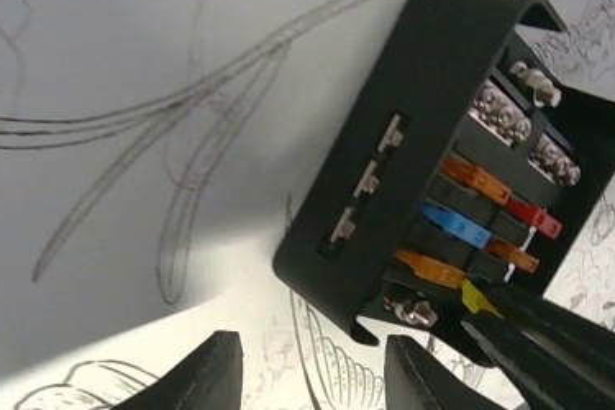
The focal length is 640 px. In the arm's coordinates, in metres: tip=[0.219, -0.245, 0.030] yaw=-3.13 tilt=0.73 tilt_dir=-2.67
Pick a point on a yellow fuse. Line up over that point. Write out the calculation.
Yellow fuse: pixel (425, 266)
Going straight down, the gripper lands at: (232, 295)
Offset right in the image ≈ 0.037 m
Offset up in the image ≈ 0.010 m
Image right, in the arm's axes = (cos(yaw), sin(yaw)) = (cos(-3.13), sin(-3.13)) = (-1.000, -0.012)
Image up, in the arm's axes = (-sin(yaw), cos(yaw)) = (0.012, -1.000)
Move = offset right * image right + offset up * image up = 0.037 * (-1.000, -0.012) + 0.010 * (0.012, -1.000) = (-0.037, -0.010) m
New position = tip + move = (0.219, -0.245) + (-0.037, -0.010) = (0.182, -0.255) m
Distance to move = sqrt((-0.037)^2 + (-0.010)^2) = 0.038 m
Lined up before the move (within 0.02 m)? 0.038 >= 0.02, so no
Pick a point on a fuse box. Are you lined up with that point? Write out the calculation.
Fuse box: pixel (469, 166)
Going straight down, the gripper lands at: (232, 295)
Offset right in the image ≈ 0.053 m
Offset up in the image ≈ 0.030 m
Image right, in the arm's axes = (cos(yaw), sin(yaw)) = (cos(-3.13), sin(-3.13)) = (-1.000, -0.012)
Image up, in the arm's axes = (-sin(yaw), cos(yaw)) = (0.012, -1.000)
Move = offset right * image right + offset up * image up = 0.053 * (-1.000, -0.012) + 0.030 * (0.012, -1.000) = (-0.053, -0.031) m
New position = tip + move = (0.219, -0.245) + (-0.053, -0.031) = (0.166, -0.276) m
Distance to move = sqrt((-0.053)^2 + (-0.031)^2) = 0.061 m
Lined up (within 0.02 m)? 0.061 >= 0.02, so no
